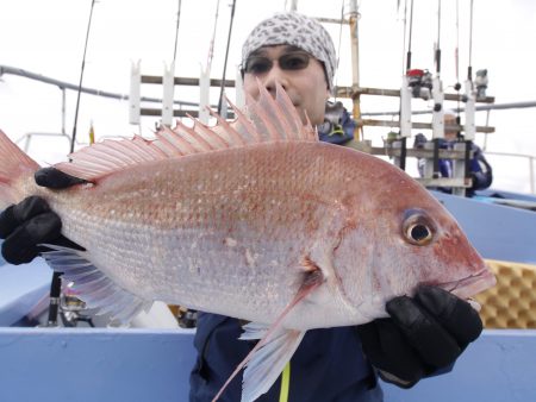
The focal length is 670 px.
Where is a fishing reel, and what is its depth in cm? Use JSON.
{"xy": [73, 309], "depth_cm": 148.7}
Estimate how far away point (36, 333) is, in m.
1.134
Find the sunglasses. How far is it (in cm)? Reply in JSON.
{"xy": [281, 61], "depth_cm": 119.4}
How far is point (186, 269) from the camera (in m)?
0.878
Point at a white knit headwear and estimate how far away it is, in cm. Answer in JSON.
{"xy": [294, 37], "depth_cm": 120.5}
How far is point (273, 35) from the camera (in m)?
1.218
